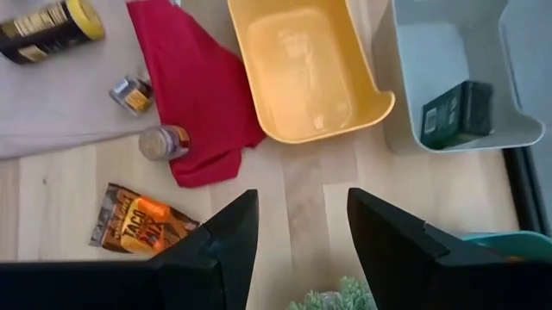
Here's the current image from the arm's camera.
### From the wrist cam's point of view, where is the red cloth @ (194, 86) relative to the gripper's aim, horizontally and vertically?
left by 10.4 centimeters and up by 1.5 centimeters

### What about the small pot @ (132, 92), within 40 centimeters of the jaw tips?
yes

### Tell me whether the brown-lidded jar is left or right of the end effector.
left

### How far do the fingertips need to slide left or right to match up with the taco sachet?
left by 16.7 centimeters

